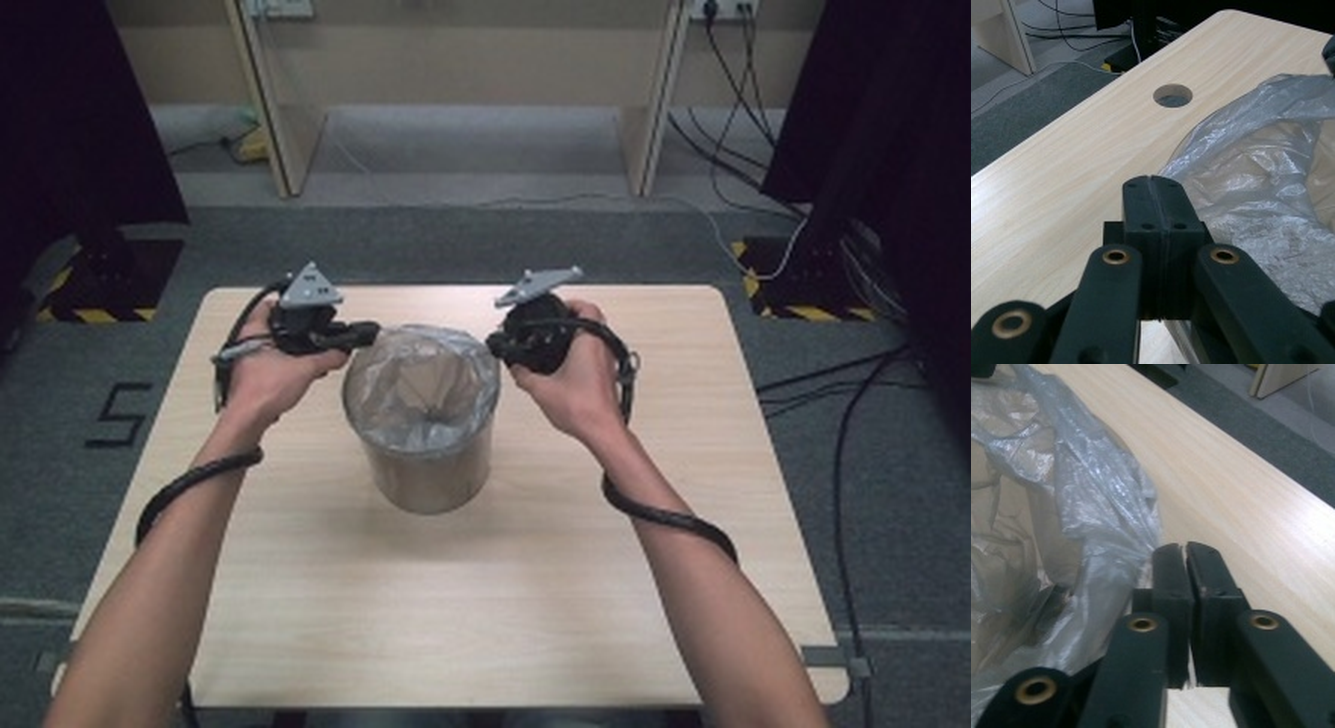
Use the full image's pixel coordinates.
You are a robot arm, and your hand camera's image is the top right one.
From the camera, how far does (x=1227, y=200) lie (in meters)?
0.142

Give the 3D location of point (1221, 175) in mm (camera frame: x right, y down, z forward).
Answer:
(32, -3, 156)

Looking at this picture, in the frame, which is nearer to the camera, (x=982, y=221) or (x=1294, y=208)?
(x=1294, y=208)

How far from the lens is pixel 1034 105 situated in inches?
57.96

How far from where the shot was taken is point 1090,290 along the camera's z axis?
6.0cm

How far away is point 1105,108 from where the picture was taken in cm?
41.5

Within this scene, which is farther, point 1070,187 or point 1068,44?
point 1068,44

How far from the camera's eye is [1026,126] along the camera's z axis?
1.381 metres

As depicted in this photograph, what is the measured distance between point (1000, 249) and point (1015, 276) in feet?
0.110

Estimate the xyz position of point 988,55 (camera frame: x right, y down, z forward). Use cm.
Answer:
(-92.7, -71.4, 177.3)

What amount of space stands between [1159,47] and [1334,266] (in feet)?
5.380

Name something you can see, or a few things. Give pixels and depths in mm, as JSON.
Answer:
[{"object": "bag", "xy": [1273, 205], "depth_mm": 135}]

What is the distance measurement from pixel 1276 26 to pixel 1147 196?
1.731 feet

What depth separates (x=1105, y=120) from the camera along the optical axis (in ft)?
1.311

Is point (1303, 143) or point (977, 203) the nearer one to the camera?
point (1303, 143)

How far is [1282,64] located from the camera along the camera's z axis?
46.1 cm

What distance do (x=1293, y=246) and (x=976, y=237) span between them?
0.284 metres

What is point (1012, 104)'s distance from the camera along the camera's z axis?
4.882 feet
